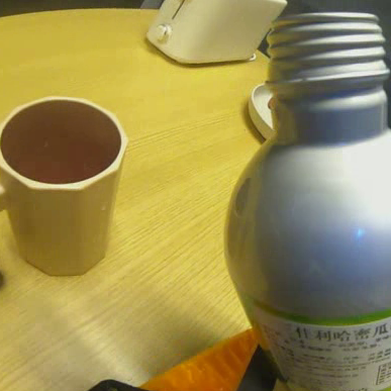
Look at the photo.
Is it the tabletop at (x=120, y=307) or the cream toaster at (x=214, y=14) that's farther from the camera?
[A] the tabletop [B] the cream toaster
B

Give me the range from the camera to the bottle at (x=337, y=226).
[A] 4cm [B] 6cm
B

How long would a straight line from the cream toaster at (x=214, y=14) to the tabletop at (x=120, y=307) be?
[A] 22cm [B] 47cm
B

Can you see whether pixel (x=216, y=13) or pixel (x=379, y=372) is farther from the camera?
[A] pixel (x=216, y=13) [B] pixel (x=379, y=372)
A

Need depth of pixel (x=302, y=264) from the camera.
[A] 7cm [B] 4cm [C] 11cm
A

